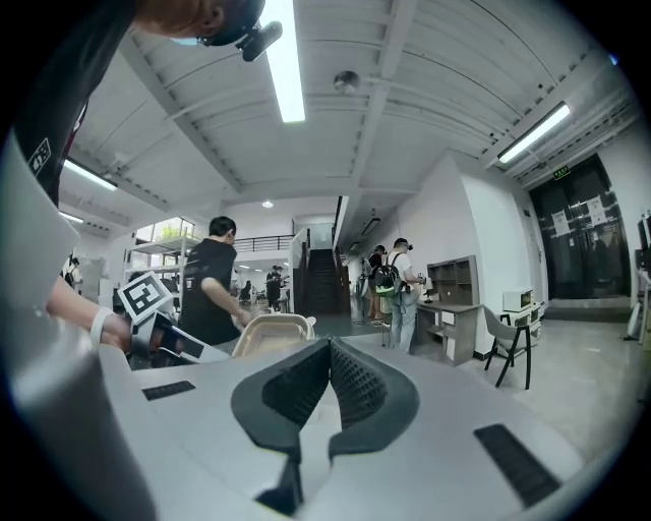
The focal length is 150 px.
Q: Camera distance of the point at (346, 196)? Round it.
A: 10 ft
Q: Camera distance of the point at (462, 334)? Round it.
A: 5 ft
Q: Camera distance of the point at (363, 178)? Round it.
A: 9 ft
